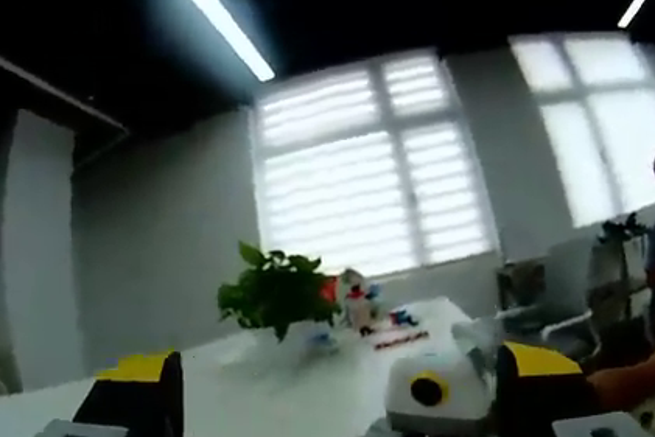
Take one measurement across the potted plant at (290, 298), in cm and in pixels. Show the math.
Real size ≈ 35.6 cm
Edge pixels: (226, 284), (340, 309)
Size in the image = √((340 − 226)² + (309 − 284)²) = 117 px
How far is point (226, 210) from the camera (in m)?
2.58
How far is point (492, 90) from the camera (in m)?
2.32
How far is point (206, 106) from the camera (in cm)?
283.0
